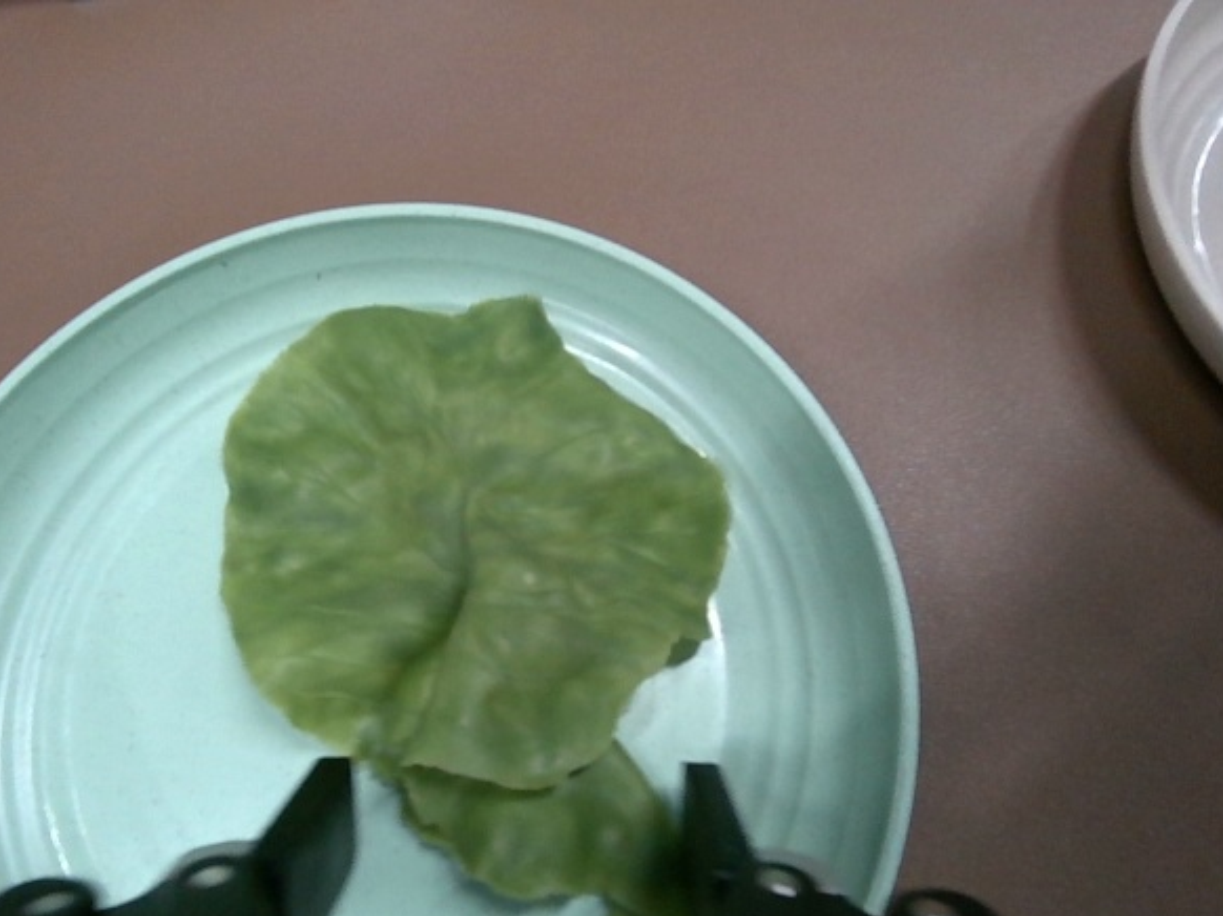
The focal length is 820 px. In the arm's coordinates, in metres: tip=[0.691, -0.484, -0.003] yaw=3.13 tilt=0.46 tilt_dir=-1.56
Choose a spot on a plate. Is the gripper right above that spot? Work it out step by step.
Plate: pixel (83, 730)
Where the gripper would land: (516, 821)
Error right in the picture ≈ -0.087 m
Error up in the picture ≈ 0.018 m
Picture right, in the arm's axes = (cos(yaw), sin(yaw)) = (cos(3.13), sin(3.13)) = (-1.000, 0.012)
Picture up, in the arm's axes = (-sin(yaw), cos(yaw)) = (-0.012, -1.000)
Move = error right · picture right + error up · picture up = -0.087 · (-1.000, 0.012) + 0.018 · (-0.012, -1.000) = (0.087, -0.019) m
Goal = tip + move = (0.691, -0.484) + (0.087, -0.019) = (0.778, -0.503) m
Length of the move = √(0.087² + (-0.019)²) = 0.089 m
Lined up (within 0.02 m)? 0.089 ≥ 0.02, so no
